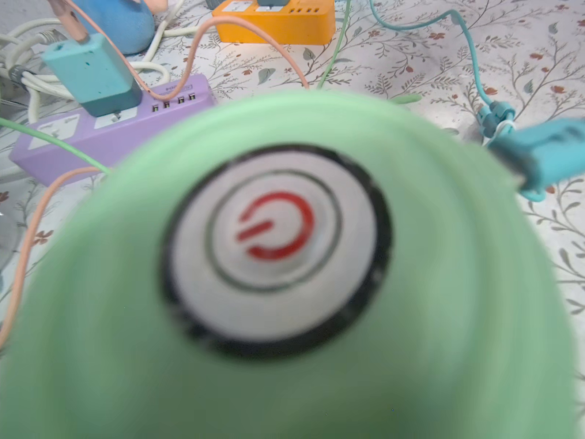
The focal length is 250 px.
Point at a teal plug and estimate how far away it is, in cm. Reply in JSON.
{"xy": [89, 67], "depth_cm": 17.8}
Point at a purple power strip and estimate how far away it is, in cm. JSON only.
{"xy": [108, 136], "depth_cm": 19.8}
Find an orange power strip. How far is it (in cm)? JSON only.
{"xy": [301, 22], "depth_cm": 29.3}
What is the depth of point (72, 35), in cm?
16.5
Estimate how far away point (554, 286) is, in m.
0.126
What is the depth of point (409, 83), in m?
0.247
